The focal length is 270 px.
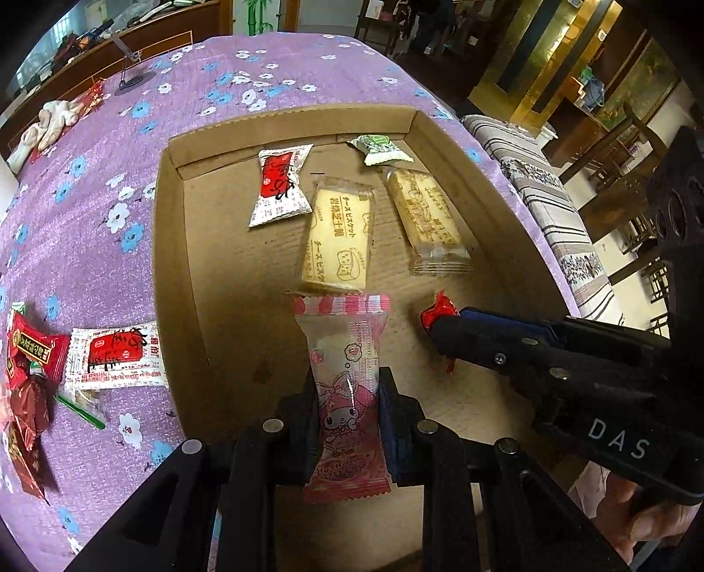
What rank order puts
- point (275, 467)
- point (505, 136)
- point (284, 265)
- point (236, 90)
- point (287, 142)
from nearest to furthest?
point (275, 467) < point (284, 265) < point (287, 142) < point (236, 90) < point (505, 136)

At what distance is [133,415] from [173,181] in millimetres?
148

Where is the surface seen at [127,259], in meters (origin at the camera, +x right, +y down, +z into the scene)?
(-0.147, -0.029, 0.135)

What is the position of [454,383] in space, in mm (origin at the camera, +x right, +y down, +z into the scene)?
(60, 45, 139)

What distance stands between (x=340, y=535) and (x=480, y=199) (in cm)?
23.1

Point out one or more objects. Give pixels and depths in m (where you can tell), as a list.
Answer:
- pink character-print candy (346, 365): 0.102 m
- cardboard tray (175, 246): 0.129 m
- white-and-red sachet (279, 187): 0.145 m
- purple cloth (88, 175)

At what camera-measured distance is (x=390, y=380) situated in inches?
4.15

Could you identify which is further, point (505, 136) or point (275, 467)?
point (505, 136)

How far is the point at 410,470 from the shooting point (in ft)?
0.216

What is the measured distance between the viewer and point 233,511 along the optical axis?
4.3cm

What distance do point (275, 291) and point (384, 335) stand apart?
63 mm

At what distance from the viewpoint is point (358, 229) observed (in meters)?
0.152

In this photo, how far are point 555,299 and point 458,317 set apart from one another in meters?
0.088

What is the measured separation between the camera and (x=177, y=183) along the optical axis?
14.9cm

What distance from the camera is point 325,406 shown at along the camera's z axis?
9.8 centimetres

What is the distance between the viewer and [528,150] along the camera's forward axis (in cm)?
54.7

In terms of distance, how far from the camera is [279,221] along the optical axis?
0.156 metres

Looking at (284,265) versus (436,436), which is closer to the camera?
(436,436)
